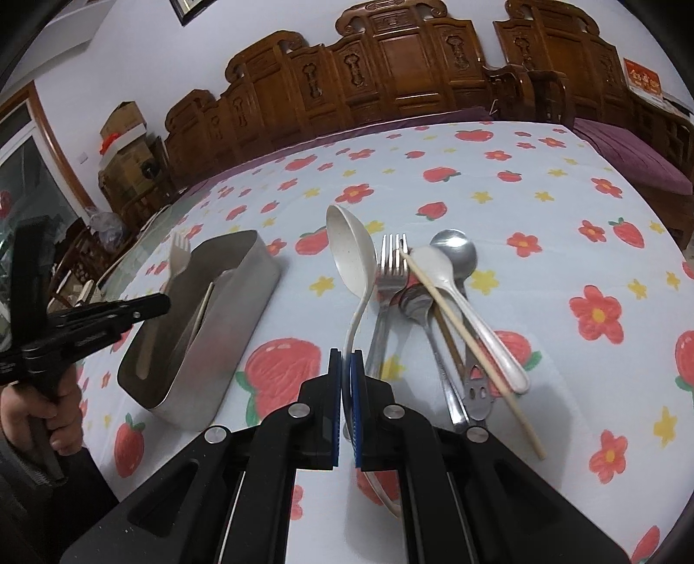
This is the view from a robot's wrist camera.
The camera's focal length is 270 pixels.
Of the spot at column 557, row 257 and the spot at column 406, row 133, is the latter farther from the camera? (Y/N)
Y.
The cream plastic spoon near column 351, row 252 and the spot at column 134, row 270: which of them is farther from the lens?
spot at column 134, row 270
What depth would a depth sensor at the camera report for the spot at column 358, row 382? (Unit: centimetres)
9.5
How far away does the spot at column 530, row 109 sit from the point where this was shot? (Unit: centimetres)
41.9
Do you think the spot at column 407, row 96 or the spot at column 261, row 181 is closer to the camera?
spot at column 261, row 181
